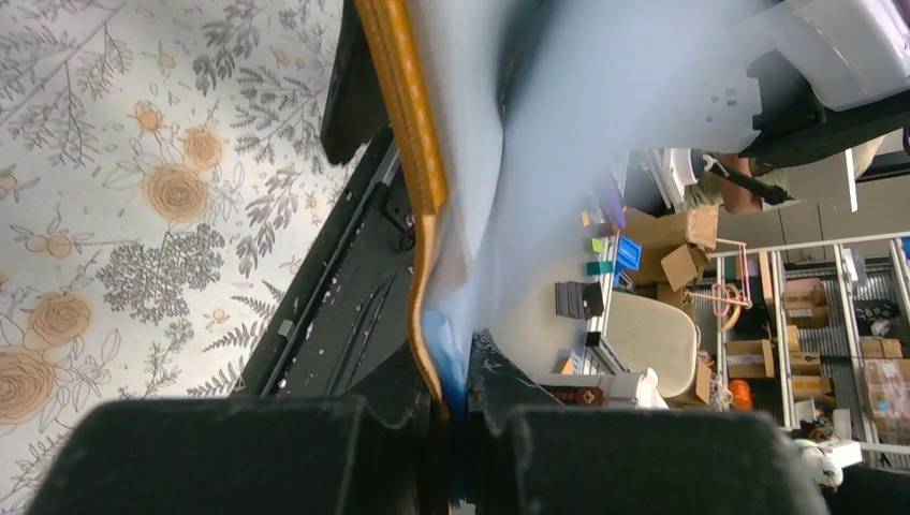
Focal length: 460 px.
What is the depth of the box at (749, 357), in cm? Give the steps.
True span: about 29.3 cm
Opposite edges: (748, 340), (751, 377)
Span in pixels = sqrt((751 - 748)^2 + (377 - 340)^2) = 37 px
Distance = focal length * true span / span in pixels = 460 * 29.3 / 37 = 364.3 cm
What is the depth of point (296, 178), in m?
0.405
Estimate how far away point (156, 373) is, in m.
0.302
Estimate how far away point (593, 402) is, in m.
0.558
